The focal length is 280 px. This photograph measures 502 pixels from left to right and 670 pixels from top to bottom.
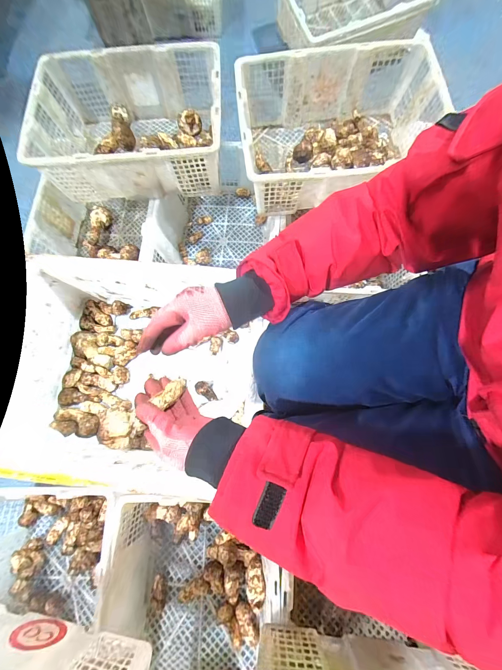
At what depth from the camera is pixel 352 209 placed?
341 mm

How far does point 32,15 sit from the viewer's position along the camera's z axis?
103.4 centimetres

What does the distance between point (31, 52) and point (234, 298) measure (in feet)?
5.23

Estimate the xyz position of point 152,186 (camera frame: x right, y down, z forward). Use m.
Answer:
(-0.260, -0.394, 0.732)

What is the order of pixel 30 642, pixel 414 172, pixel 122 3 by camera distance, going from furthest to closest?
pixel 122 3 → pixel 30 642 → pixel 414 172

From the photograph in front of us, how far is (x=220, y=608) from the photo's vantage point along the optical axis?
2.147ft

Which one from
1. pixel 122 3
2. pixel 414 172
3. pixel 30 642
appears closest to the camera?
pixel 414 172

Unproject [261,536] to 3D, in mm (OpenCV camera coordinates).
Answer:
(10, 183, 251)

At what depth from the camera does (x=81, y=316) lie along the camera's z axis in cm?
75.8

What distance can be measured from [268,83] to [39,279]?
73.6 centimetres

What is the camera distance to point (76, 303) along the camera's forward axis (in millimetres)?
740

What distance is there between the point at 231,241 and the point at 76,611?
107.3cm

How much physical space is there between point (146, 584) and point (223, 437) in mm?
704

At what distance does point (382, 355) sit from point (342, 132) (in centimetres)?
68.2

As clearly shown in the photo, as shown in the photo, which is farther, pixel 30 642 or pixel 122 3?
pixel 122 3

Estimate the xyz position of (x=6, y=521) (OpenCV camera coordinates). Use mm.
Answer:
(-616, 471, 699)

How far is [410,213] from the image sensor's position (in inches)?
12.54

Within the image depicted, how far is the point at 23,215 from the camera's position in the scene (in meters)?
1.02

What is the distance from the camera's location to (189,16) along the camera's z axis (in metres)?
1.03

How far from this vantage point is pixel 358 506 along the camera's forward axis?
236 millimetres

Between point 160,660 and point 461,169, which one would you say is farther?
point 160,660

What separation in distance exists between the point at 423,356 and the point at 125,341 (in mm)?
692

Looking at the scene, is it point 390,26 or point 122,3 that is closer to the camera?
point 122,3
